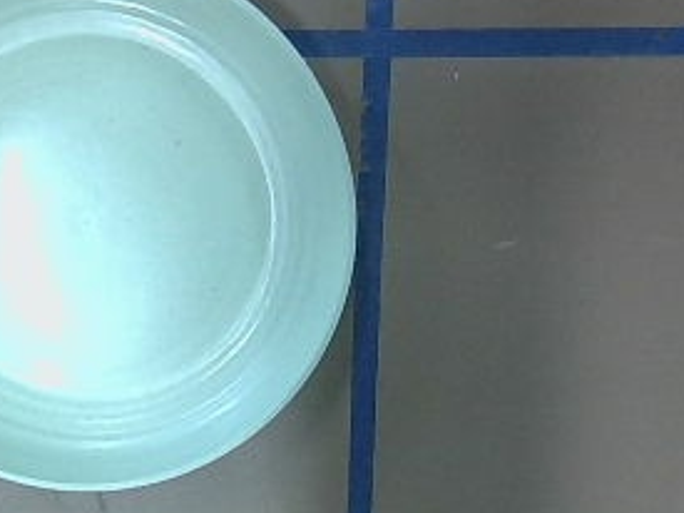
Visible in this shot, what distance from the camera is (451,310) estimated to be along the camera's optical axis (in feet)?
1.491

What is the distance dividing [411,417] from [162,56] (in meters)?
0.169

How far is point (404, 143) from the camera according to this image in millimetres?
440

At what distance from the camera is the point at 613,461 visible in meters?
0.473

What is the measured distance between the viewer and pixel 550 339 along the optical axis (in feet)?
1.510

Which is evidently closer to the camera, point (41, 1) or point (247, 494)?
point (41, 1)

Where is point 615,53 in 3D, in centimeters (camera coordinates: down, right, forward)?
(-7.2, 9.7, 44.1)

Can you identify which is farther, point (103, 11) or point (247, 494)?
point (247, 494)

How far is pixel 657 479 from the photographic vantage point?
1.562 feet

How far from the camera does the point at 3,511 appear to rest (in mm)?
456

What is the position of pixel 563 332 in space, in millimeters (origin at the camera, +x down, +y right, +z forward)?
(30, 84, 460)

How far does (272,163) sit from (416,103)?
0.188 ft

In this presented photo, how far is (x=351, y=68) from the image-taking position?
1.423ft

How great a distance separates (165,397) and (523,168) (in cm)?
15.9

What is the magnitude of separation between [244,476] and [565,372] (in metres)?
0.132

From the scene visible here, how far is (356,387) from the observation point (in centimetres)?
45.8

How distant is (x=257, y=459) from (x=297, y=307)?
7.0cm

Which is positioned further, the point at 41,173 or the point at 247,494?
the point at 247,494

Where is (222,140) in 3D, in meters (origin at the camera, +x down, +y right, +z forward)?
(-0.042, -0.044, 0.428)

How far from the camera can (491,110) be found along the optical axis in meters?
0.441

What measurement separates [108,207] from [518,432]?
18.3cm
